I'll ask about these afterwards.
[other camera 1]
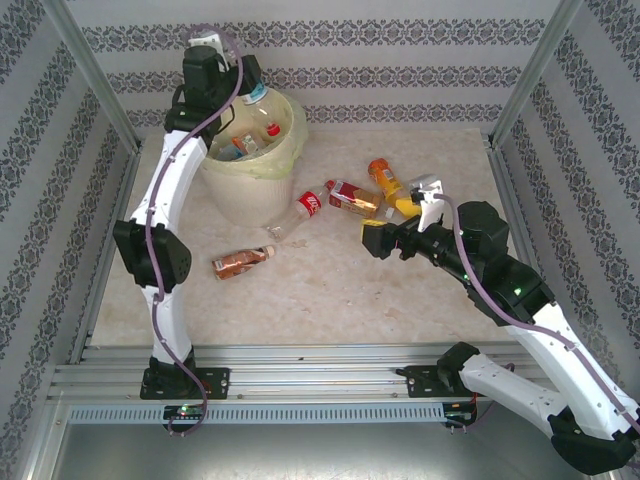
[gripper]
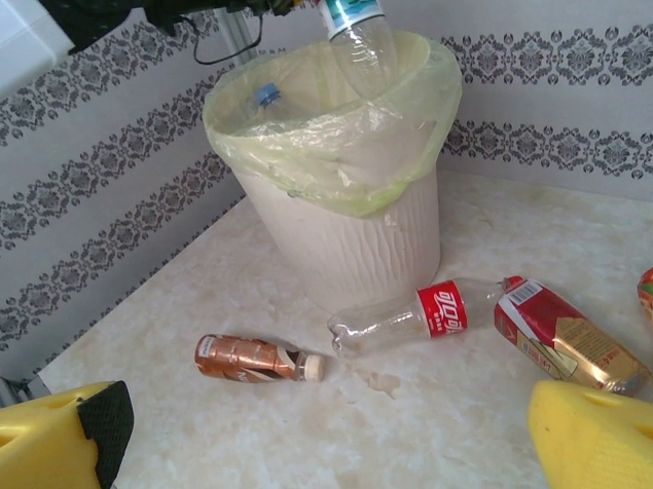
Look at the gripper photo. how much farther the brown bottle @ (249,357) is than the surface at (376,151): 5.5 inches
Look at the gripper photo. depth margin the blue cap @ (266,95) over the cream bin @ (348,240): 3.7 inches
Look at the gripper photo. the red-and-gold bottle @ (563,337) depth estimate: 15.5 inches
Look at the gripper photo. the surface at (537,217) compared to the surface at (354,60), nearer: the surface at (354,60)
